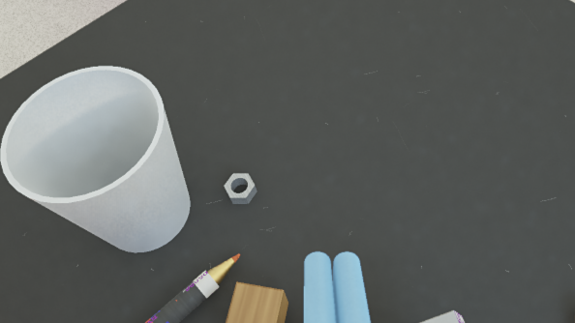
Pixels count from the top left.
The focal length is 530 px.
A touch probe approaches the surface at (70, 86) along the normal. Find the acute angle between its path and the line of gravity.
82°
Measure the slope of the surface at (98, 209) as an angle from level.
83°
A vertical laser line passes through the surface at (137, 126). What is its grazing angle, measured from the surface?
7°
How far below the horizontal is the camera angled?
59°
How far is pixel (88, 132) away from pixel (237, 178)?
10.4 centimeters
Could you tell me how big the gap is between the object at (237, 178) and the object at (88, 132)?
2.6 centimeters
